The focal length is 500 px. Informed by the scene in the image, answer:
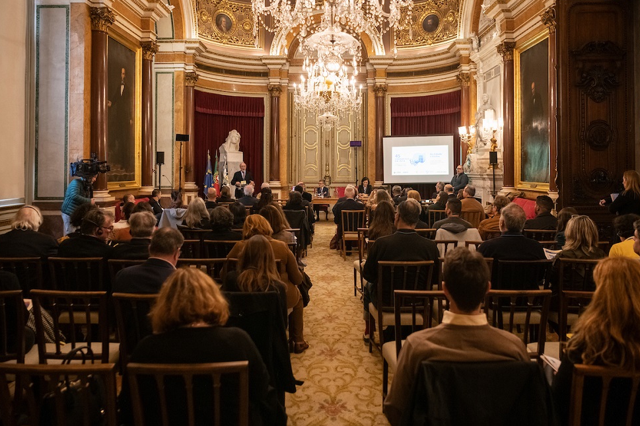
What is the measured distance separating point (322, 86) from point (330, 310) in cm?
689

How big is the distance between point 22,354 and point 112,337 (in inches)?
49.4

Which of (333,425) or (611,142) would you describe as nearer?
(333,425)

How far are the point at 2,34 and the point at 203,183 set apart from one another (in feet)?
25.3

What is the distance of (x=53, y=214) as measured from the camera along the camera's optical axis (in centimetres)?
682

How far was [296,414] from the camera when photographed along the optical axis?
2933 mm

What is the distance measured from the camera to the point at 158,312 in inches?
66.7

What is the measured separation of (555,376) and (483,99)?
34.2 feet

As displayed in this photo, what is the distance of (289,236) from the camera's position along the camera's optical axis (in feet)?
15.6

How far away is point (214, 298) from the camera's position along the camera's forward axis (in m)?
1.78

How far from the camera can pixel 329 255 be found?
833 centimetres

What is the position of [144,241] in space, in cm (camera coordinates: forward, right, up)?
(362, -127, -21)

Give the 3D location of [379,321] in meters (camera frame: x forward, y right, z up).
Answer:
(3.27, 0.39, -0.71)

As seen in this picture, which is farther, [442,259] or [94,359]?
[442,259]

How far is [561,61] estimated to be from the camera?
6.19m

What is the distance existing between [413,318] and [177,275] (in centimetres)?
135

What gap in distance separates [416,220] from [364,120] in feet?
37.6

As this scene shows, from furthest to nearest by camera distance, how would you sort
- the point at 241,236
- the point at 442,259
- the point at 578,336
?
the point at 241,236 > the point at 442,259 > the point at 578,336

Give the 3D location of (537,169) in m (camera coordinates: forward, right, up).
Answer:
(8.52, 3.72, 0.74)

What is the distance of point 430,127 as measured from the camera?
14350mm

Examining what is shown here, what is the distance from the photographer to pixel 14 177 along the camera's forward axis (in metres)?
6.43

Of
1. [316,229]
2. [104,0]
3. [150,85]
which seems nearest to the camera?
[104,0]

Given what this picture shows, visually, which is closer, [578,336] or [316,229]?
[578,336]
